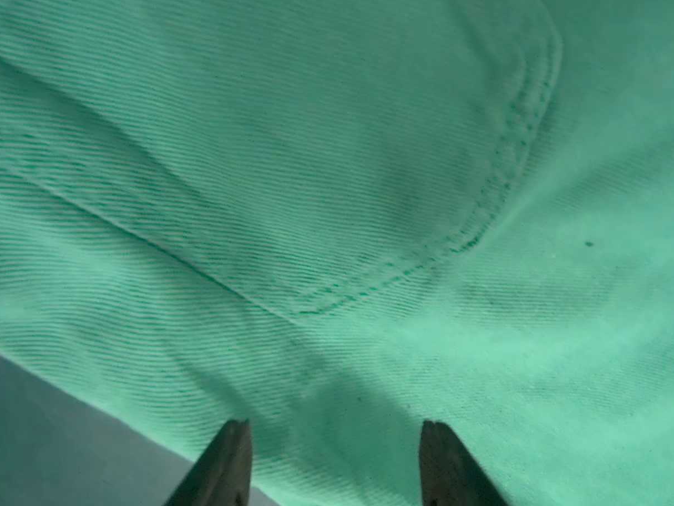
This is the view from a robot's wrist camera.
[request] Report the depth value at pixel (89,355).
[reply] 11.8 cm
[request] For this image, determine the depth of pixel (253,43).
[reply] 9.9 cm
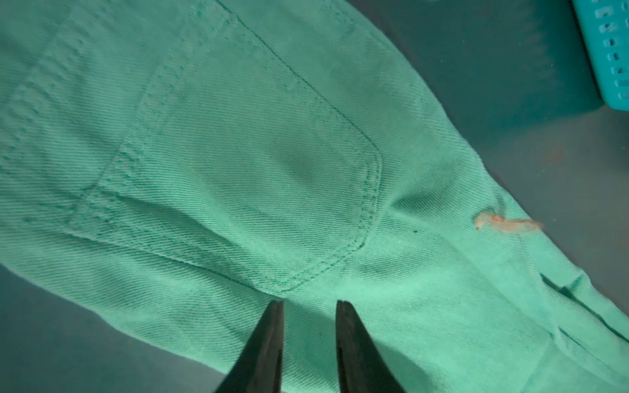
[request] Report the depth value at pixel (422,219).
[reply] 14.8 cm
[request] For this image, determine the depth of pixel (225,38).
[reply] 11.3 cm
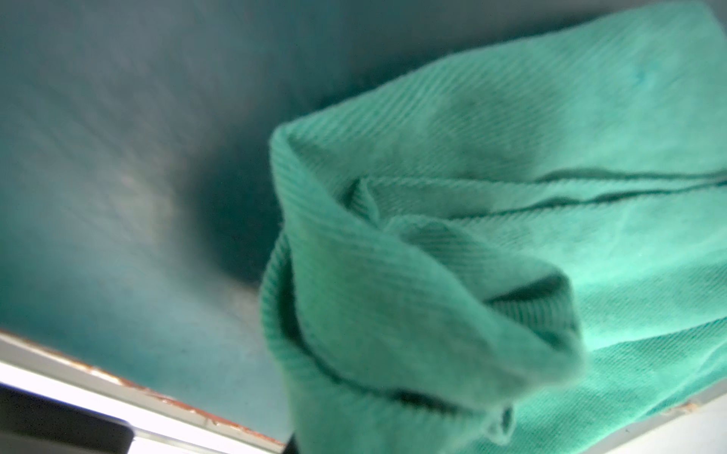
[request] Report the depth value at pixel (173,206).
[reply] 6.4 cm
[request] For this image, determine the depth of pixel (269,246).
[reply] 7.6 cm
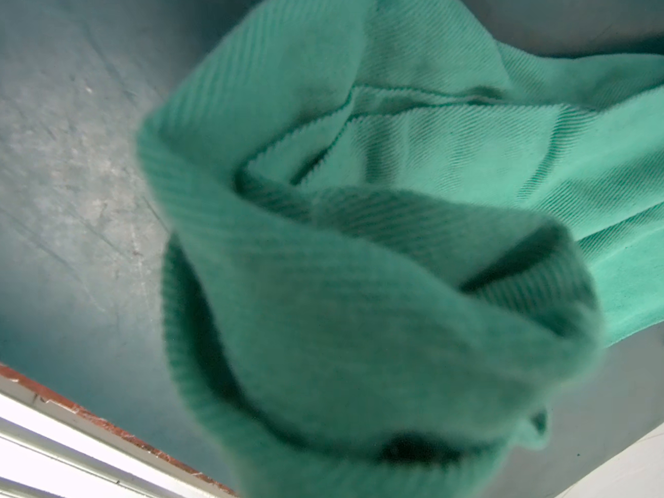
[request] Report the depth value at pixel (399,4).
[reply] 10.6 cm
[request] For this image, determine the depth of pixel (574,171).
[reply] 15.5 cm
